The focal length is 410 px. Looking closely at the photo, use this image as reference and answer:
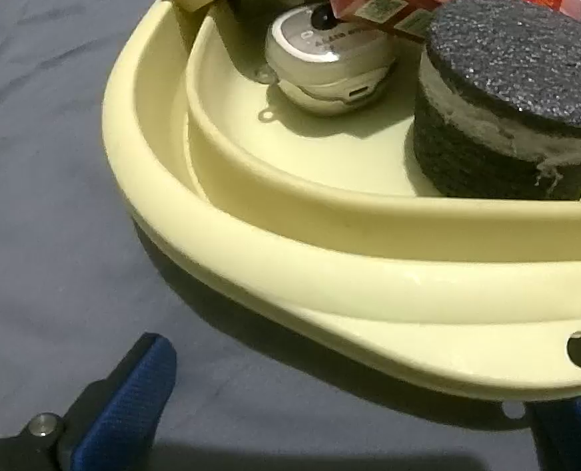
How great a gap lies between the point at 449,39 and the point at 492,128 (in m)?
0.026

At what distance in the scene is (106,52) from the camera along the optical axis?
17.4cm

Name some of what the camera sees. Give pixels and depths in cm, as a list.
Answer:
- pale yellow basin [418, 289]: 6.7 cm
- black round sponge block [524, 104]: 7.4 cm

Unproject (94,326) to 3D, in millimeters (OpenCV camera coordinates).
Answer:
(-59, 27, 111)

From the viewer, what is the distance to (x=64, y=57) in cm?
17.9

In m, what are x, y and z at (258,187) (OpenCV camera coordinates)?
(-0.008, -0.012, 0.099)

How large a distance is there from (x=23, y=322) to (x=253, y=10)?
144 mm

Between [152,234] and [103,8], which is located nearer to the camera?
[152,234]

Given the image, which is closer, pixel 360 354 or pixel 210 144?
pixel 360 354

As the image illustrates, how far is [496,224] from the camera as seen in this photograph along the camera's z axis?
7.6cm

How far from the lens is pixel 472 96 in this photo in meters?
0.081

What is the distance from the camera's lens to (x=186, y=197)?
0.280 ft

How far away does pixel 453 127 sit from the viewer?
0.303 feet

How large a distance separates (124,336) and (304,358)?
52 millimetres

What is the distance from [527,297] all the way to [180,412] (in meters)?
0.086

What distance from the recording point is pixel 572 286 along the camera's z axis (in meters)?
0.060

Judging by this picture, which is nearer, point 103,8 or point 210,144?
point 210,144

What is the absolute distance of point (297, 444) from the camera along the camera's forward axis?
90 mm
